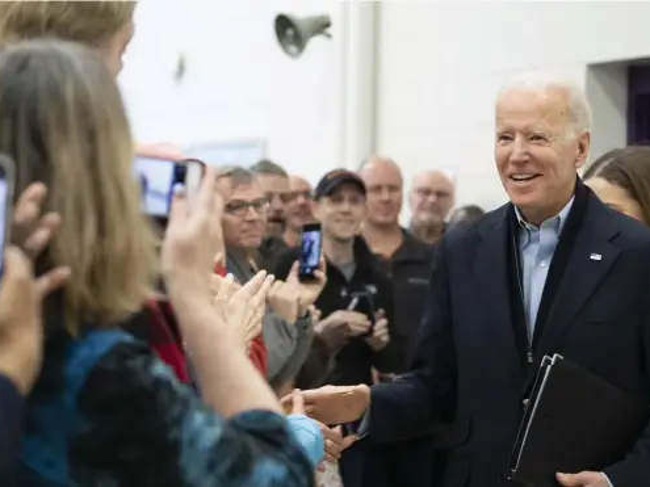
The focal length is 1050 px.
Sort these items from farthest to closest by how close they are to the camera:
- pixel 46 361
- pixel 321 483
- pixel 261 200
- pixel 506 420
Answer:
pixel 261 200 > pixel 321 483 > pixel 506 420 > pixel 46 361

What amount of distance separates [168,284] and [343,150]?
4958 mm

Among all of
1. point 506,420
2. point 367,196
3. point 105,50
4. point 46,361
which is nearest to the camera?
point 46,361

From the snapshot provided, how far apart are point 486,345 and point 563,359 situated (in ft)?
0.75

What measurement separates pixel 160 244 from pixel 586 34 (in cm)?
410

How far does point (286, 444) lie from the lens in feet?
3.42

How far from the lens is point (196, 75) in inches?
280

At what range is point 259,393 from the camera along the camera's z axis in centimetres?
108

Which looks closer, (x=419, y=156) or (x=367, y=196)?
(x=367, y=196)

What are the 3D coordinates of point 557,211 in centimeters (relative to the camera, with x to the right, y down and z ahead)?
(46, -6, 206)

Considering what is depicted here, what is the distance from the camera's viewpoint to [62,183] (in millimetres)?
942

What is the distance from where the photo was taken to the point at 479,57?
5.35 m

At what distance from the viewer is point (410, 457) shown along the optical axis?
9.80 feet

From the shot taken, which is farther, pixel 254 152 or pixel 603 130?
pixel 254 152

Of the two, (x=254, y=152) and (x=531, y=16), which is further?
(x=254, y=152)

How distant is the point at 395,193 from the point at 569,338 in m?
2.53

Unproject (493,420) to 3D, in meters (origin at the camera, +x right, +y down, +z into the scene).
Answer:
(0.32, 0.34, 2.03)

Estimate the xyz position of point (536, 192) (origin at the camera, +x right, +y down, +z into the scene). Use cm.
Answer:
(41, -10, 203)

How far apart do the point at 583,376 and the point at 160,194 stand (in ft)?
3.34

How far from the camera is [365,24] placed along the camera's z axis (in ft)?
19.2

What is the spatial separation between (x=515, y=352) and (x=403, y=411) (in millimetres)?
264

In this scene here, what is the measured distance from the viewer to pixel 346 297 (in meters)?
3.73

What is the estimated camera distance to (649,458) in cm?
189
